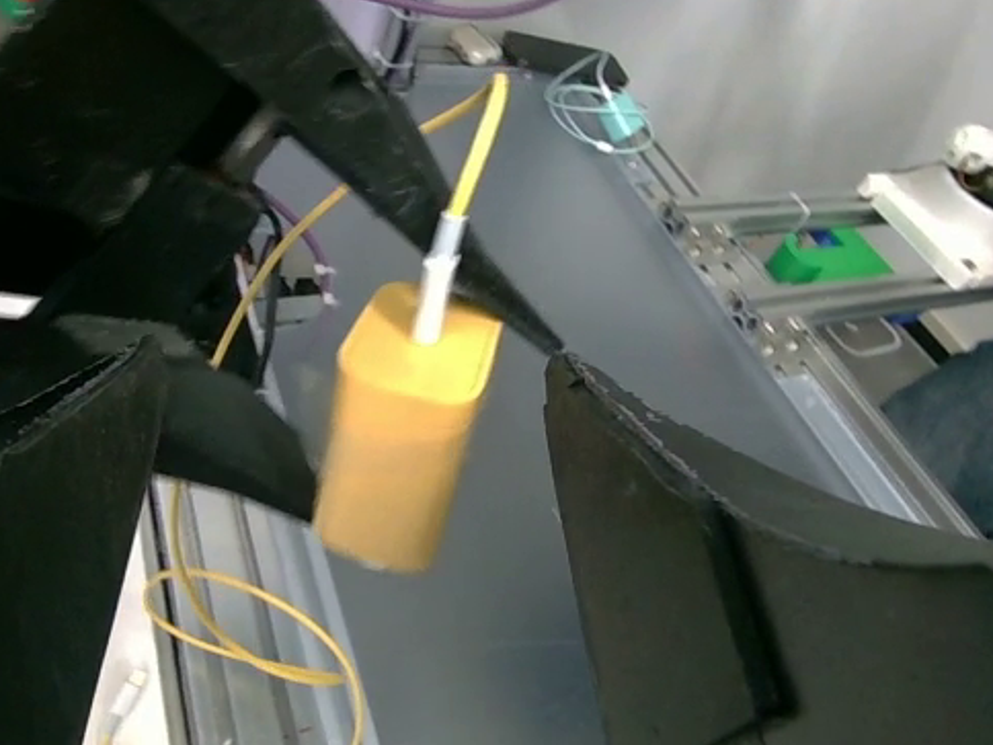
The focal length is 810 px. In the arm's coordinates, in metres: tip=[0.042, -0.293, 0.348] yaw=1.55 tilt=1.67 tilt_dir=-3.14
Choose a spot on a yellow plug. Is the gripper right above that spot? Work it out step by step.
Yellow plug: pixel (409, 399)
Spot straight below the gripper: (352, 365)
Offset right in the picture ≈ 0.010 m
Offset up in the picture ≈ -0.008 m
Picture right, in the arm's axes = (cos(yaw), sin(yaw)) = (cos(1.55), sin(1.55)) = (0.021, 1.000)
Picture up, in the arm's axes = (-sin(yaw), cos(yaw)) = (-1.000, 0.021)
Move = offset right × picture right + offset up × picture up = 0.010 × (0.021, 1.000) + (-0.008) × (-1.000, 0.021) = (0.008, 0.010) m
Goal = tip + move = (0.042, -0.293) + (0.008, 0.010) = (0.050, -0.283) m
Distance to move = √(0.008² + 0.010²) = 0.013 m
Lined up (within 0.02 m)? 0.013 < 0.02, so yes
